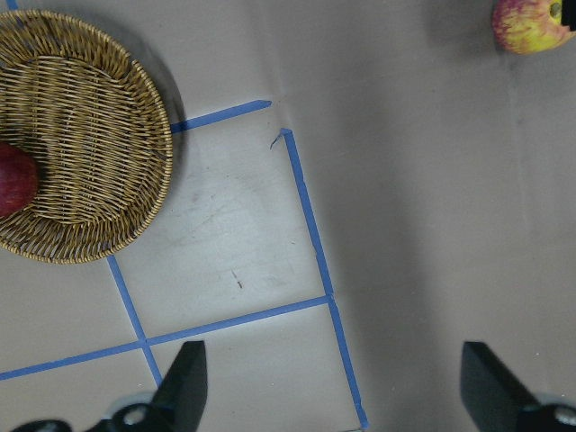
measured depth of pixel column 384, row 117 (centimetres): 44.2
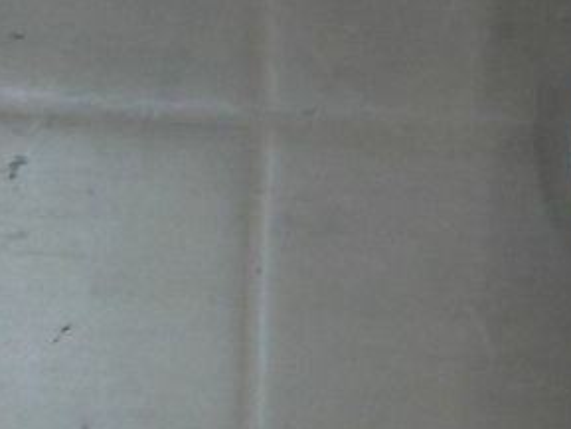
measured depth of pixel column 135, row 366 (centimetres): 45.5
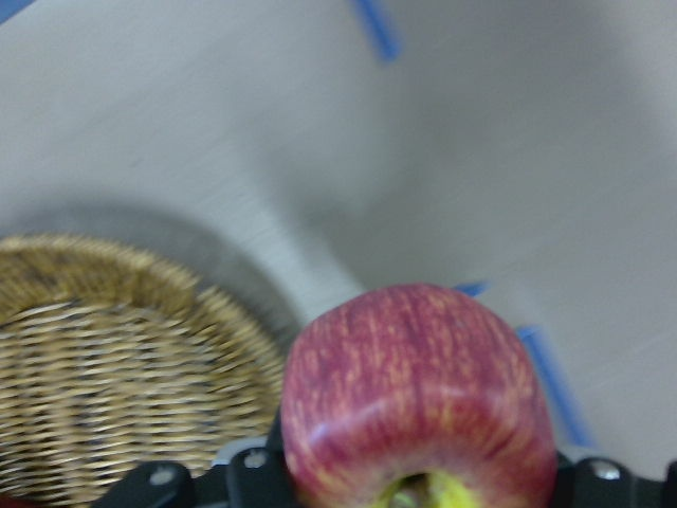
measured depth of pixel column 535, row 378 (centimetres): 10.9
